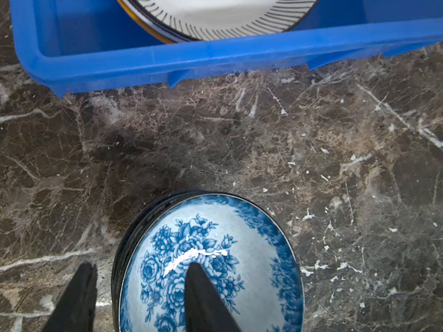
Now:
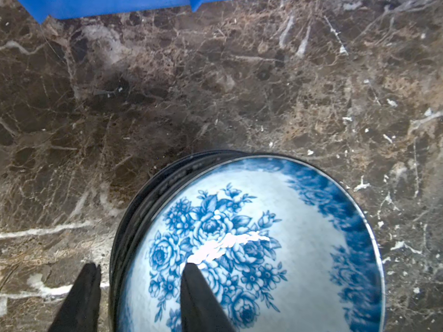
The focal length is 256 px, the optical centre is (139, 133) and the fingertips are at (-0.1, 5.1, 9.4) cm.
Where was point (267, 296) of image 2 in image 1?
[231, 302]
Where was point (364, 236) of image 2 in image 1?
[286, 248]
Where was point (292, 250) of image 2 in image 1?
[247, 264]
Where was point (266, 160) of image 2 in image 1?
[216, 196]
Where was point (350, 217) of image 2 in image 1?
[276, 235]
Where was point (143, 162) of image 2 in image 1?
[135, 199]
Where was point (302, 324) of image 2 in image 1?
[255, 321]
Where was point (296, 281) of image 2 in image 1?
[250, 289]
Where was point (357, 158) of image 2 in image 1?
[302, 194]
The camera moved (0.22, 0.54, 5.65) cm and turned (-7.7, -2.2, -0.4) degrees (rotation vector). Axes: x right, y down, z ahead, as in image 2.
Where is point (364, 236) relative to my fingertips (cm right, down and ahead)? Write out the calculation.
In image 1: (286, 248)
Lens distortion: small
With the camera's turn undone = (286, 248) rotated by (7.7, 2.2, 0.4) degrees = (291, 212)
Shift in x = 291 - 364 = -73 px
Pixels from centre = 291 - 139 = 152 px
Depth = (focal length * move right - pixels from centre * move ahead) / shift = (256 * 0.22 - 152 * 5.65) / (-73) = (56.32 - 858.8) / (-73) = -802.48 / (-73) = 11.0 cm
Right of the camera: about 9.7 cm
Down from the camera: about 4.1 cm
From the fingertips = (right, down, depth) - fingertips = (9.7, 4.1, 11.0) - (-0.1, 5.1, 9.4) = (9.8, -1.0, 1.6) cm
Between the fingers? no
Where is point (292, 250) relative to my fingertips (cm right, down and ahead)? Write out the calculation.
In image 1: (247, 264)
Lens distortion: small
With the camera's turn undone = (247, 264) rotated by (7.7, 2.2, 0.4) degrees = (251, 226)
Shift in x = 251 - 292 = -41 px
Pixels from centre = 251 - 139 = 112 px
Depth = (focal length * move right - pixels from centre * move ahead) / shift = (256 * 0.22 - 112 * 5.65) / (-41) = (56.32 - 632.8) / (-41) = -576.48 / (-41) = 14.1 cm
Right of the camera: about 8.5 cm
Down from the camera: about 6.1 cm
From the fingertips = (right, down, depth) - fingertips = (8.5, 6.1, 14.1) - (-0.1, 5.1, 9.4) = (8.6, 1.0, 4.7) cm
Between the fingers? no
